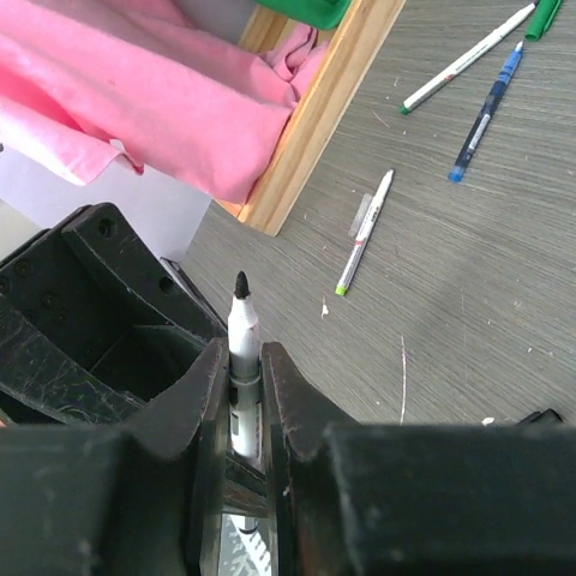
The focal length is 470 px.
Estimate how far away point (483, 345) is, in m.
0.342
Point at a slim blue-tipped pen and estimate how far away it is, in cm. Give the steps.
Position in the image: (501, 87)
Opposite edges: (452, 181), (523, 41)
Span in the image = √((523 − 452)² + (181 − 41)²) = 157 px
Real span ≈ 12.2 cm
Depth = focal length × real span ÷ span in the image = 470 × 12.2 ÷ 157 = 36.5 cm
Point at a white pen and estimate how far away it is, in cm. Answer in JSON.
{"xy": [463, 63], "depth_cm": 41.2}
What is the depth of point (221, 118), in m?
0.481
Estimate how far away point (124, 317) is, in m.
0.196
